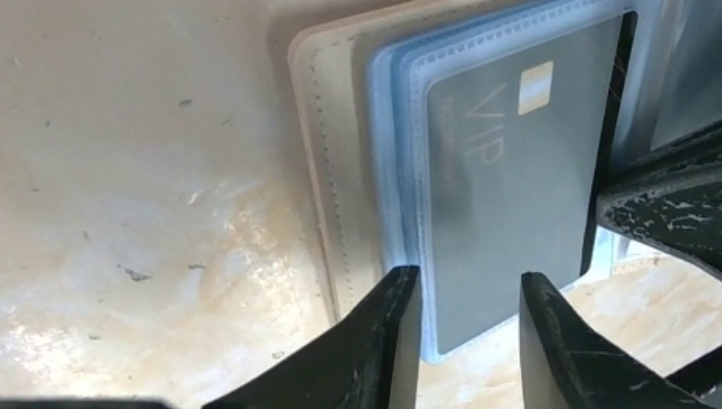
* **the spot at column 143, row 316 depth value (centimeters):** 15.2
* **larger camera distance the spot at column 95, row 132 or the spot at column 285, row 366:** spot at column 95, row 132
* **camera-to-spot at column 629, row 232 distance (centimeters):** 16.8
* **the spot at column 59, row 254 z distance from camera (centimeters):** 13.5
* **direct distance the spot at column 143, row 316–the spot at column 95, row 132 (centimeters):** 4.7
